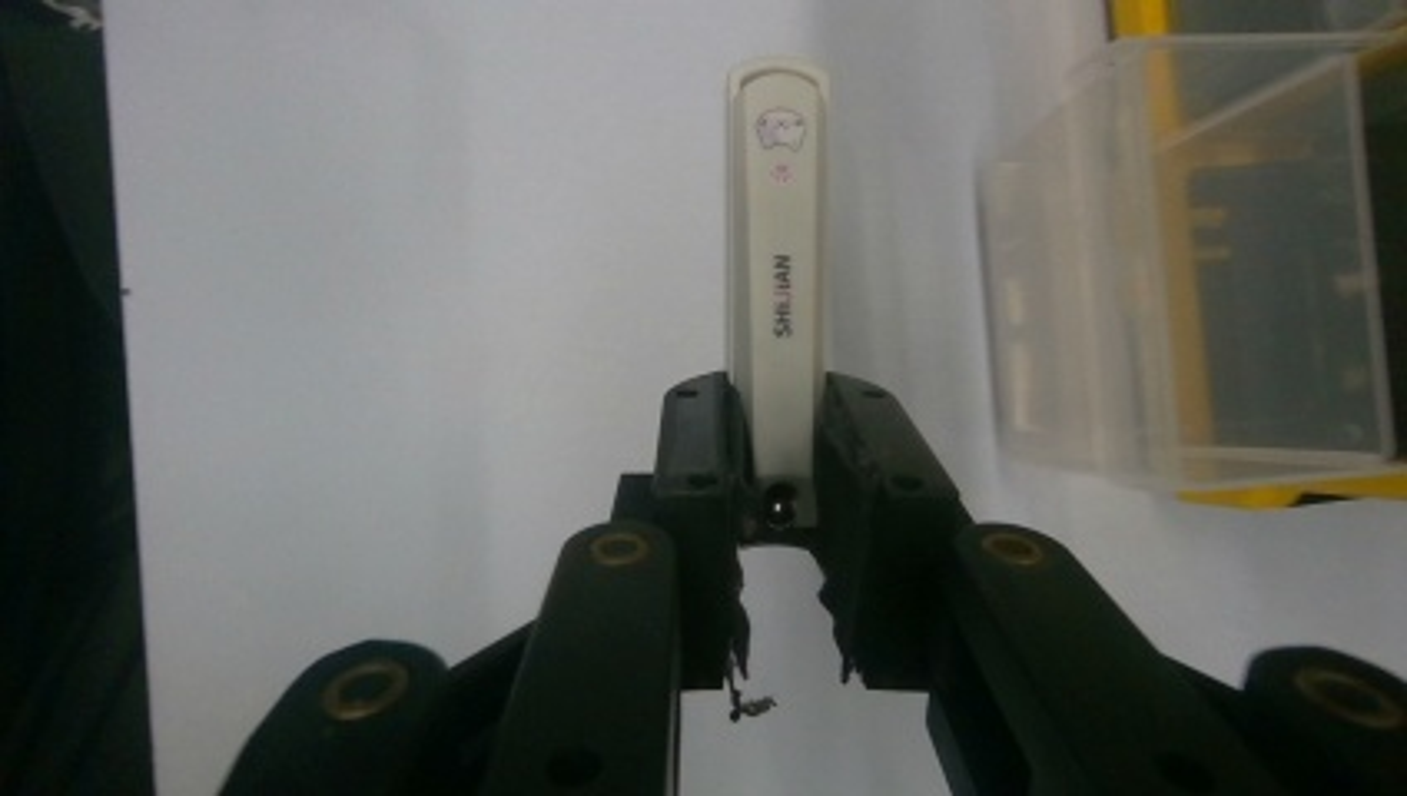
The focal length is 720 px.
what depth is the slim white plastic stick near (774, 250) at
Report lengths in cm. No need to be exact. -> 8 cm
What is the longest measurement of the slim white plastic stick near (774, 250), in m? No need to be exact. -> 0.05 m
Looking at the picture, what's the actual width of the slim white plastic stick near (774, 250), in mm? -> 11 mm
